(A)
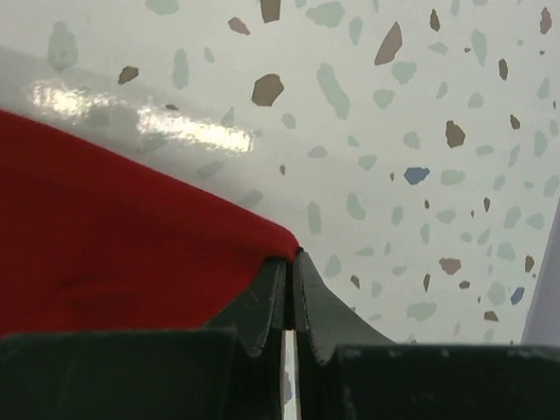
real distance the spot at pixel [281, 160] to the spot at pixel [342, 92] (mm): 52
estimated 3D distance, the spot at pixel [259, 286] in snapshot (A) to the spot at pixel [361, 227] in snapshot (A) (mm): 154
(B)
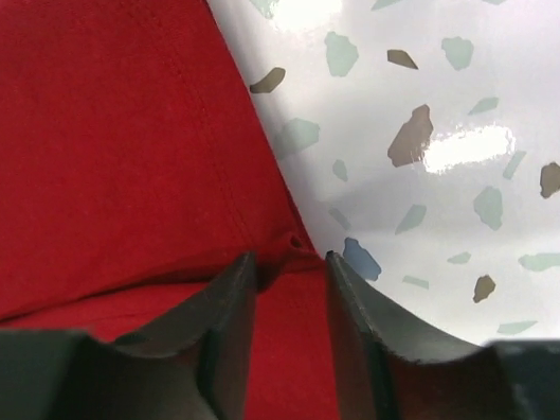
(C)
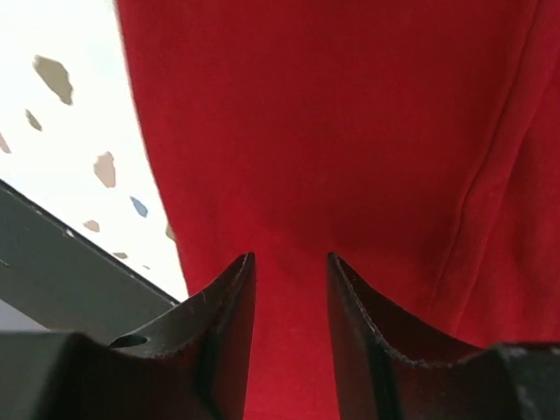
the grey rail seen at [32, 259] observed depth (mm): 242
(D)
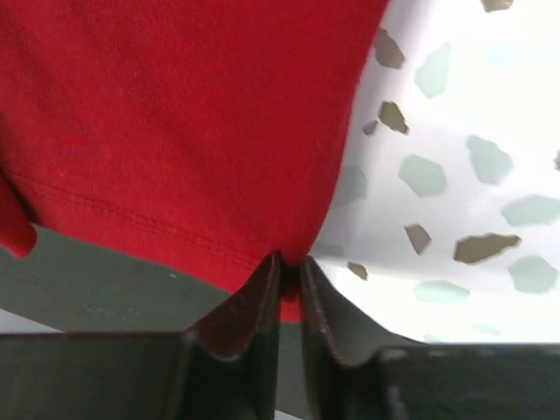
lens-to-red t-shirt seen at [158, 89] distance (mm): 117
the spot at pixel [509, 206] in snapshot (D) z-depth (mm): 115
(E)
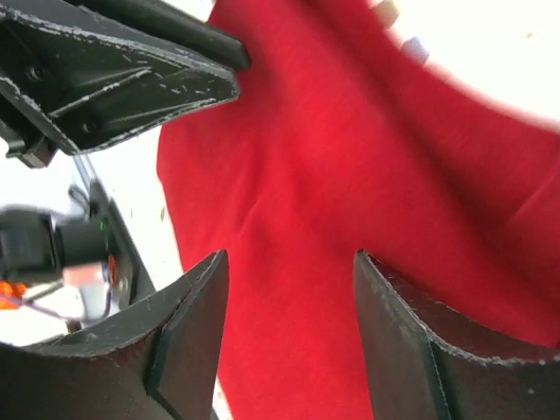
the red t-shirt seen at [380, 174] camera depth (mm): 149
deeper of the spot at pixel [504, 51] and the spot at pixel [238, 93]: spot at pixel [238, 93]
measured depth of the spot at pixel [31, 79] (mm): 164
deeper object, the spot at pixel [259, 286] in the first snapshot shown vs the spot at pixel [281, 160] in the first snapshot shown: spot at pixel [281, 160] in the first snapshot shown
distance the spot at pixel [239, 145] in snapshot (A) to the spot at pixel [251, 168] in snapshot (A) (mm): 13
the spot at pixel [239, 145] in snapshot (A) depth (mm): 214
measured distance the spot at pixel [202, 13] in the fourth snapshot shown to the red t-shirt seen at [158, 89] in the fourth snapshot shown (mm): 27
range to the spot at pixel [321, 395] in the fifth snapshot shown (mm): 195
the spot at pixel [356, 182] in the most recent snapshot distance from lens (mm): 156
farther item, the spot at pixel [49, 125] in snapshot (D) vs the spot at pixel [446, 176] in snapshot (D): spot at pixel [49, 125] in snapshot (D)
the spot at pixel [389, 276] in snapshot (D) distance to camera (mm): 150
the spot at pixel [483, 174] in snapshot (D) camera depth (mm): 111
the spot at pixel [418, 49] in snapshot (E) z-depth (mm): 163
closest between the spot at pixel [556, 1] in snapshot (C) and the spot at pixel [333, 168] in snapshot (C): spot at pixel [556, 1] in snapshot (C)
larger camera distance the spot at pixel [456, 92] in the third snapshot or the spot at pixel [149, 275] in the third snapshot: spot at pixel [149, 275] in the third snapshot
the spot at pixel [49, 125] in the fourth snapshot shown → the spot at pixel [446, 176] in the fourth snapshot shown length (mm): 126
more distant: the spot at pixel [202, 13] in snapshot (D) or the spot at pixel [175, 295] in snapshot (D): spot at pixel [175, 295] in snapshot (D)
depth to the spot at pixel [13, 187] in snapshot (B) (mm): 184
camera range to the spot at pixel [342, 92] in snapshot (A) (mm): 231
